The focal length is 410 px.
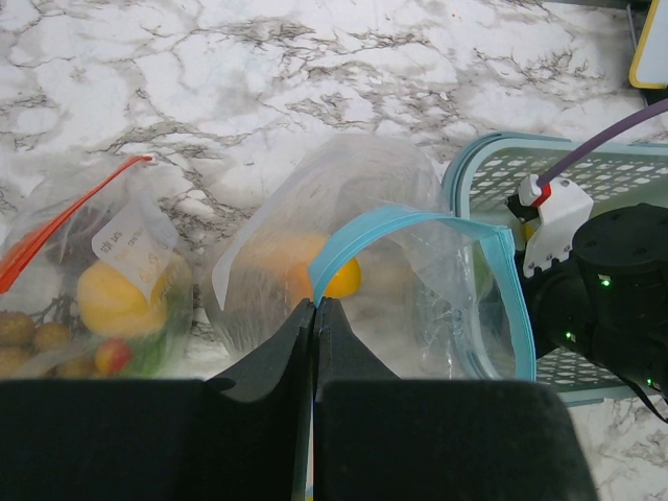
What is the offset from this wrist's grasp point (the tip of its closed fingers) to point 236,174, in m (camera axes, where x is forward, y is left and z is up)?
(0.274, 0.098, 0.102)

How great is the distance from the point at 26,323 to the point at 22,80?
268 millimetres

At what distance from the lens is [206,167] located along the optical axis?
0.42 m

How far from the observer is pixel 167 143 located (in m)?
0.41

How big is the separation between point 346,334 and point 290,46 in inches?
17.24

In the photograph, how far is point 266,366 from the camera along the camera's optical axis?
3.34 inches

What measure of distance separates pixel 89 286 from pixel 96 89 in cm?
23.7

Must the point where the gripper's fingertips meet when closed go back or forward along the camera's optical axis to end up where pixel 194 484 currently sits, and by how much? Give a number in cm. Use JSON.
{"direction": "back", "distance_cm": 11.7}

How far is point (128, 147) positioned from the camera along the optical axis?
403mm

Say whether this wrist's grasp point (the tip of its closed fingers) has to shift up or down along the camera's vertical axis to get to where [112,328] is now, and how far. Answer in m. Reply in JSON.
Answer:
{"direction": "down", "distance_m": 0.032}

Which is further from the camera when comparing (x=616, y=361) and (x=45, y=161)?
(x=45, y=161)

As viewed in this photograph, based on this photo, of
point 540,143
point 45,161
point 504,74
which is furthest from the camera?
point 504,74

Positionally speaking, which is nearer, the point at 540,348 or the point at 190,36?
the point at 540,348

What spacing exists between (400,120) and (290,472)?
45.7 centimetres

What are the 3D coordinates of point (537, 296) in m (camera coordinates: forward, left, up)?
(0.320, -0.157, -0.032)

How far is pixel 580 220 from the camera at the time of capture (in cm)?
31.1

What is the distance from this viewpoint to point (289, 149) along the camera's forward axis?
1.442 ft

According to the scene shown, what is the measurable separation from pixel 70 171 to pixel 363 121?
303mm

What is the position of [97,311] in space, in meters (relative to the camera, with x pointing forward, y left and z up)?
(0.280, 0.166, -0.038)

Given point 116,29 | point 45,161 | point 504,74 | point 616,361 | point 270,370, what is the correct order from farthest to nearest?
point 504,74
point 116,29
point 45,161
point 616,361
point 270,370

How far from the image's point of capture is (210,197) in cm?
41.4

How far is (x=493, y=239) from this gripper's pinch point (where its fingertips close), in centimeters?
10.8

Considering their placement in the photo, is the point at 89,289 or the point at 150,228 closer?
the point at 89,289

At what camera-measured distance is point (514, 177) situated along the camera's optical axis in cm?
35.4

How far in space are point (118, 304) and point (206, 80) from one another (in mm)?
266

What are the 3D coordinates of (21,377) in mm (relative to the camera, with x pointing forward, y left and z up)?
(246, 193, -74)

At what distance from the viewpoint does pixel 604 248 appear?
0.763ft
